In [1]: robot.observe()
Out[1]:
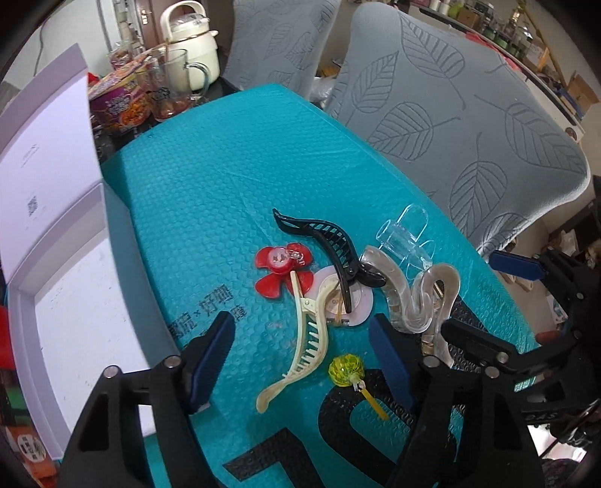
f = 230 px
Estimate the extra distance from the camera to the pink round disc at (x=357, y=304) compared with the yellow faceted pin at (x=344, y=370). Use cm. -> 2.5 cm
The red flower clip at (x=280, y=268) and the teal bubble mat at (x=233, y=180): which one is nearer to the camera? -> the red flower clip
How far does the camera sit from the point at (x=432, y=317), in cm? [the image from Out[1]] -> 15.4 cm
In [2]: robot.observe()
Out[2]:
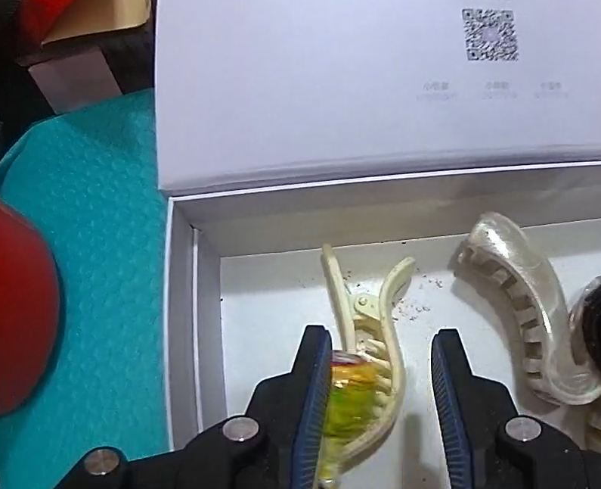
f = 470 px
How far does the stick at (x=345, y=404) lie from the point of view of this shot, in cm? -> 14.8 cm
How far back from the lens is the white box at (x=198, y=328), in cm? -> 15.5 cm
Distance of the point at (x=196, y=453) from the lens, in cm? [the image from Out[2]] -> 7.6 cm
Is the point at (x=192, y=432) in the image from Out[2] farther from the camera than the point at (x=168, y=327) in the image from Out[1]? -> no
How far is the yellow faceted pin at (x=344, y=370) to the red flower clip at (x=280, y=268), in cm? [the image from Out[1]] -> 8.7 cm
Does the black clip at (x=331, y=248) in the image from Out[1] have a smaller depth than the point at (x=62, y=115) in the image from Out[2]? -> yes
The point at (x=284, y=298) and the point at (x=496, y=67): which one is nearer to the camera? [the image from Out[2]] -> the point at (x=496, y=67)
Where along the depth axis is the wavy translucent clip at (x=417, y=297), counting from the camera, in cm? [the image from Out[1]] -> 15.9 cm
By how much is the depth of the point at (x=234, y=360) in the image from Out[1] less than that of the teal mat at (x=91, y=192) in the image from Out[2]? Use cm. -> 4.6 cm
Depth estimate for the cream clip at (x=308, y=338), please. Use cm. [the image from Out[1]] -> 15.8 cm
